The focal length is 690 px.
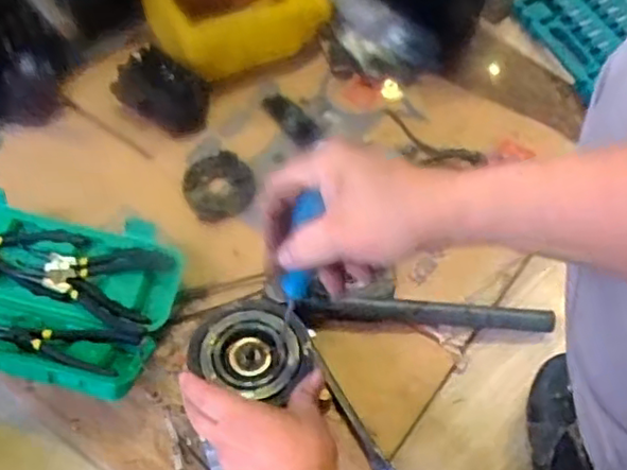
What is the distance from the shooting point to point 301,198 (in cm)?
43.9

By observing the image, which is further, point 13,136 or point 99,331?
point 13,136

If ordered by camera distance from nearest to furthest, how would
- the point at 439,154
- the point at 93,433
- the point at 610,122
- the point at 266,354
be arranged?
the point at 610,122
the point at 266,354
the point at 93,433
the point at 439,154

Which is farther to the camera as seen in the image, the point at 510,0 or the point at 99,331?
the point at 510,0

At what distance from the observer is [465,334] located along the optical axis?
0.793 meters

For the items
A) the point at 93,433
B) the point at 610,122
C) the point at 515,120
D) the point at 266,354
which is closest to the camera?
the point at 610,122

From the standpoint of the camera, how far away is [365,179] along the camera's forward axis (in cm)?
40.8

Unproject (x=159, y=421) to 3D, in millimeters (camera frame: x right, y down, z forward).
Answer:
(-164, 199, 717)

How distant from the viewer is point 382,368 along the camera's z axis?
0.760m

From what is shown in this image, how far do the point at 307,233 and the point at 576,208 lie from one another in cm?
15.5

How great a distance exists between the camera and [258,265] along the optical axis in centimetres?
84.0

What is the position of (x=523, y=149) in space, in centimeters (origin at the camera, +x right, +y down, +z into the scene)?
(29.8, -12.0, 101.2)

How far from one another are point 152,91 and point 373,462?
1.786 feet

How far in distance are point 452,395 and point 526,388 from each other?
0.087 meters

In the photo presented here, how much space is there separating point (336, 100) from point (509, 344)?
40.9cm

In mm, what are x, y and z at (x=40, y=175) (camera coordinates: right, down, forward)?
(-361, -78, 917)

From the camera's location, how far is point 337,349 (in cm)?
76.0

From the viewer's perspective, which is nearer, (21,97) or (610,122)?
(610,122)

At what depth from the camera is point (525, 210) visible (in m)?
0.404

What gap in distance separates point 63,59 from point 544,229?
0.782m

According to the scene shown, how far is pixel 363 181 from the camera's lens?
407 mm

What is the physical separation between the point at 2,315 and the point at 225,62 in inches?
20.53

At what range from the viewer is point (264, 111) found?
0.988m
